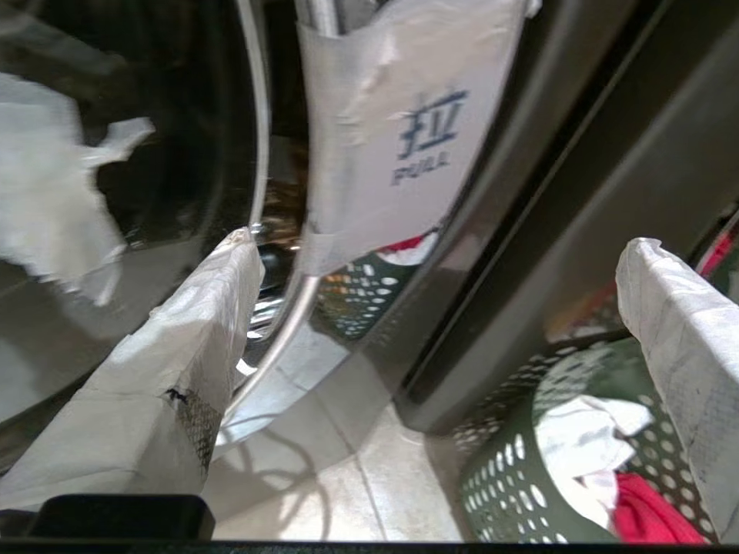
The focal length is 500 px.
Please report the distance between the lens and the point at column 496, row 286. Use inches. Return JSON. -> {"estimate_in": 13.5}
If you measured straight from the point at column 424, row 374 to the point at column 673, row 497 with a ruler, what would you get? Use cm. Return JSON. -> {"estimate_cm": 33.7}
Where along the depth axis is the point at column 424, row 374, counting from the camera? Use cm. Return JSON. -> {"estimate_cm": 50.2}
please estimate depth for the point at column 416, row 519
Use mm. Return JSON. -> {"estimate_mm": 611}
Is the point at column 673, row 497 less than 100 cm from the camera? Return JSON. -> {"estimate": true}
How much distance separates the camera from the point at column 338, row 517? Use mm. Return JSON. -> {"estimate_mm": 600}
